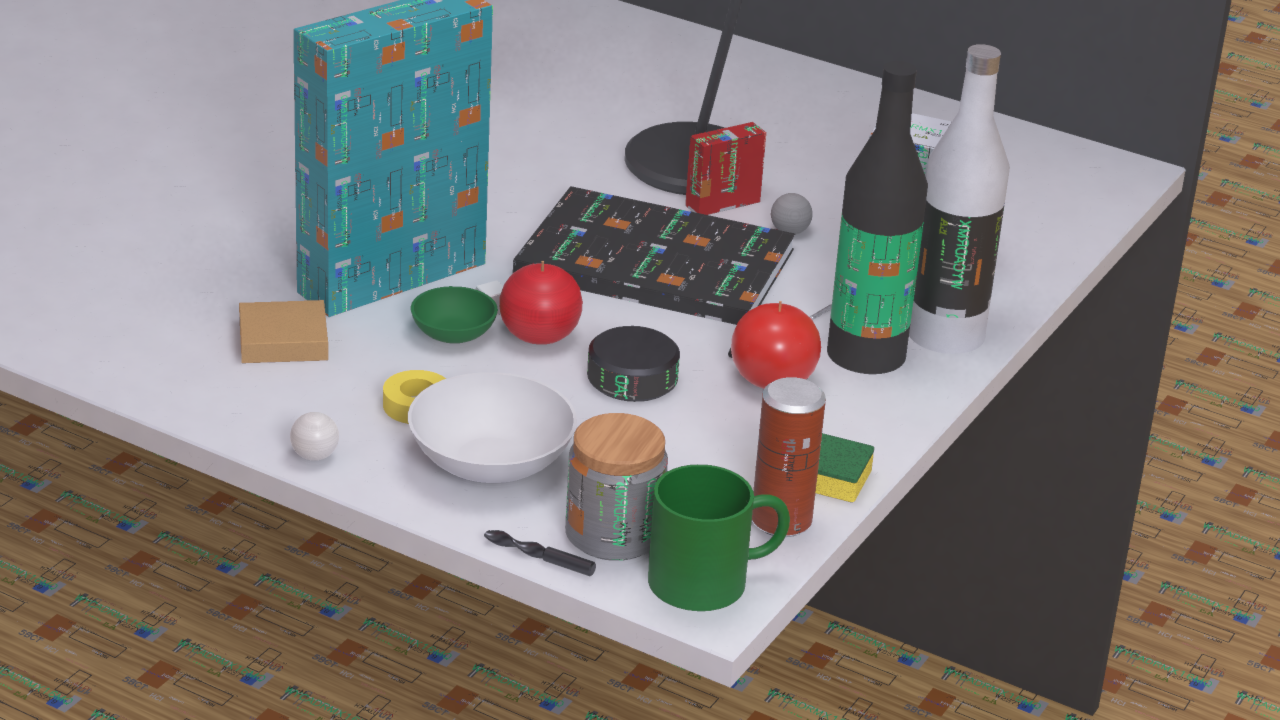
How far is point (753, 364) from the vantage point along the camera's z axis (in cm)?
246.3

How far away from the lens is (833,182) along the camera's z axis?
9.371ft

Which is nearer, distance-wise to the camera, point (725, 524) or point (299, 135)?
point (725, 524)

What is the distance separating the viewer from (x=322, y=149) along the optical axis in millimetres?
2477

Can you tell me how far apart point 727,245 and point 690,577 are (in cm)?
58.1

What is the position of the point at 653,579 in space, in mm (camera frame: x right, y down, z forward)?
(11, 181, 2220)

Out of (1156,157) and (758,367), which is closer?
(758,367)

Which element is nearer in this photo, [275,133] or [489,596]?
[275,133]

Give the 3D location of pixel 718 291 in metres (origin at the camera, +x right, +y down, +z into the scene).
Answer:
(0.076, -0.067, 2.613)

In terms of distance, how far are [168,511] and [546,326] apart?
4.040ft

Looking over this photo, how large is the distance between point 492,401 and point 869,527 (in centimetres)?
35.7

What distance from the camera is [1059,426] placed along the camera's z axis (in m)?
3.165

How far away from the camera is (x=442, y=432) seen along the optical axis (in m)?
2.389

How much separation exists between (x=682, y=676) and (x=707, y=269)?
0.855 m

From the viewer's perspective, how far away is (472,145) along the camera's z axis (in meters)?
2.584

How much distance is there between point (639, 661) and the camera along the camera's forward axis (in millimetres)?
3373

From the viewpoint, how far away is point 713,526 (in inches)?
85.18
